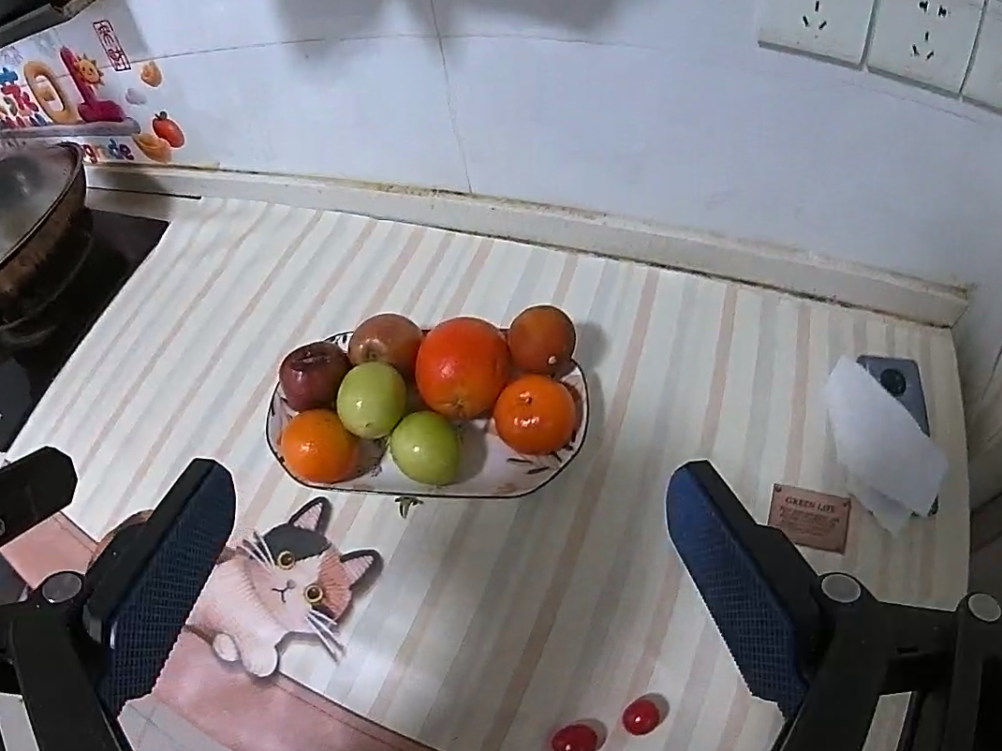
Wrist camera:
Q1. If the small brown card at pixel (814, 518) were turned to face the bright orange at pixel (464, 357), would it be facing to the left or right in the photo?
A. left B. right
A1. A.

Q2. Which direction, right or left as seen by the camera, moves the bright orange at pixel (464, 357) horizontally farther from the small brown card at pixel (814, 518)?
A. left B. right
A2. A.

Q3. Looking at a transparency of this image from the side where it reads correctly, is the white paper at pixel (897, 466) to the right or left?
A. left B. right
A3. B.

